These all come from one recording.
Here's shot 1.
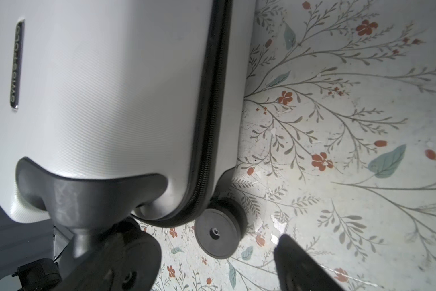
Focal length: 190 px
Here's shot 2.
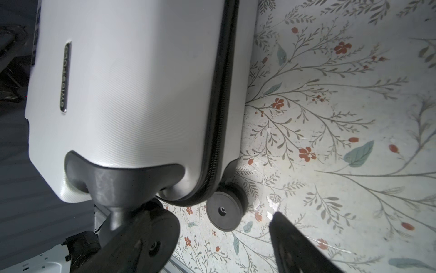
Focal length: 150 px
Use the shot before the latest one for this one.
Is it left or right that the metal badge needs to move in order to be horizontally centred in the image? Right.
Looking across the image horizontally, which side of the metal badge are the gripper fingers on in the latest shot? Right.
